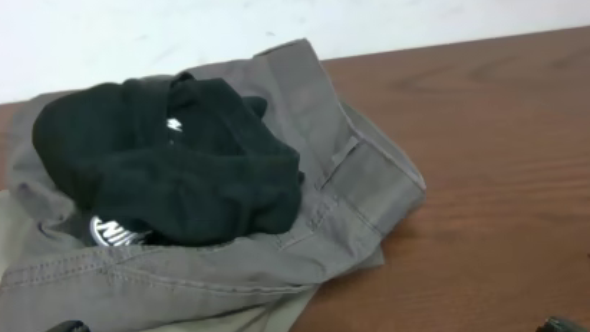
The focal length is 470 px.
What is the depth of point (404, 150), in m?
0.429
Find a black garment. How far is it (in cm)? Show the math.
Position in the image: (198, 184)
Edges: (47, 172), (295, 151)
Size in the image = sqrt((295 - 47)**2 + (172 - 151)**2) = 249 px
True size ~ 15.1 cm
Distance = focal length * true size / size in the image = 470 * 15.1 / 249 = 28.5 cm
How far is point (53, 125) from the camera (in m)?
0.289
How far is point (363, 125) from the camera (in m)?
0.363
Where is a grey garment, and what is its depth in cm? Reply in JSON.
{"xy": [125, 288], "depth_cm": 24.2}
